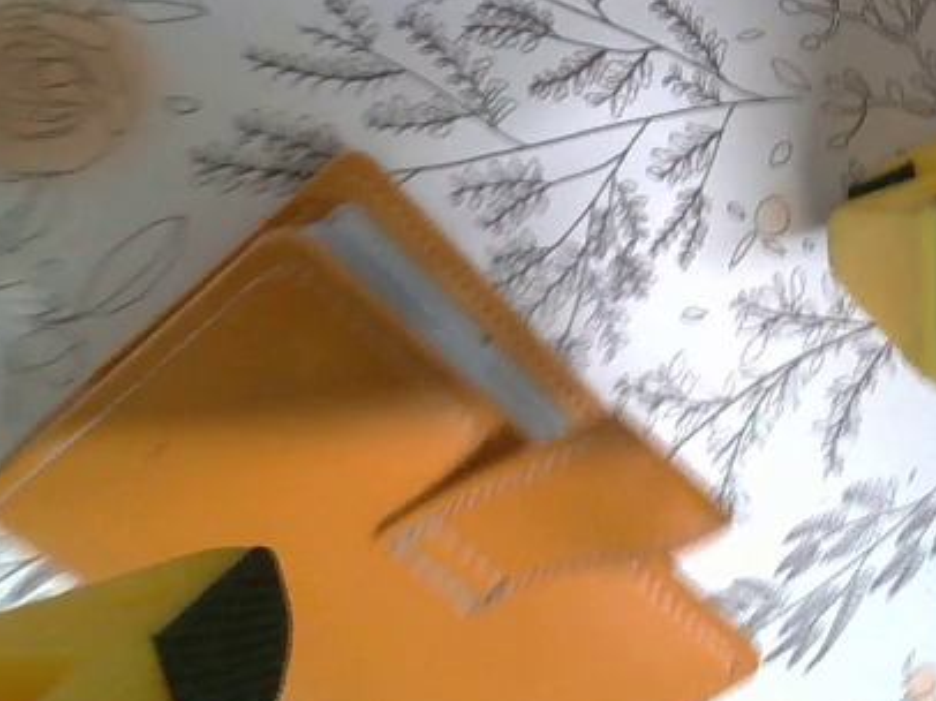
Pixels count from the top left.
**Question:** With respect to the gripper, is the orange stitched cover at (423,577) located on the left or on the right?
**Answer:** left

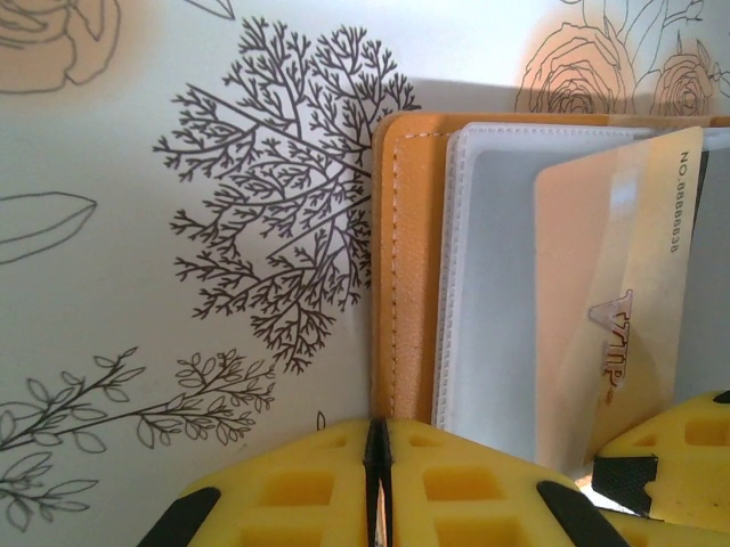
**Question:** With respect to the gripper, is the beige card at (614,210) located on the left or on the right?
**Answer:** right

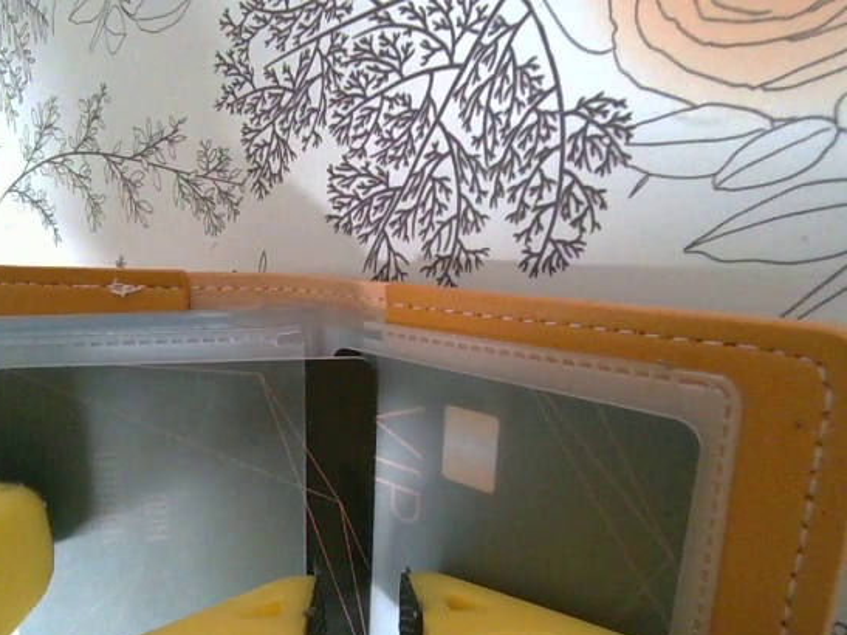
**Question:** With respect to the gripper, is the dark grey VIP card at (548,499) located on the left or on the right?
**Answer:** right

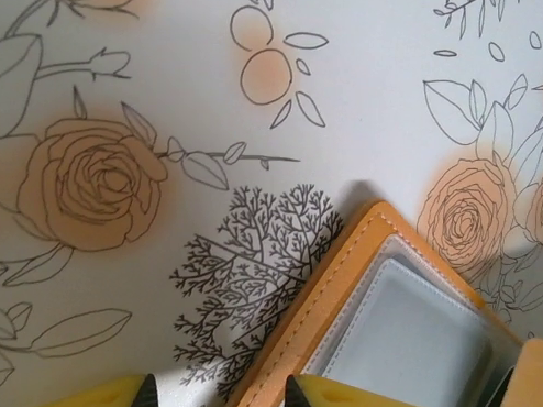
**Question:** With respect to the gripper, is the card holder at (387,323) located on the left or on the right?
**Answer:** right

